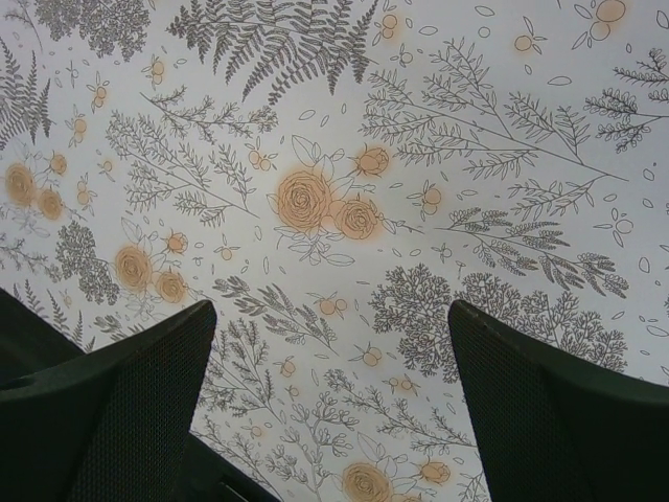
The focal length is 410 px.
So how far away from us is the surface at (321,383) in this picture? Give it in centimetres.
31 cm
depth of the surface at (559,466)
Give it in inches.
3 in
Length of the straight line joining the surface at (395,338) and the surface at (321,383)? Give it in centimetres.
7 cm
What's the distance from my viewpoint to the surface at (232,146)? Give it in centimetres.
30 cm
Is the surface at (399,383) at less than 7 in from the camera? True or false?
false
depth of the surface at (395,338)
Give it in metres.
0.28 m
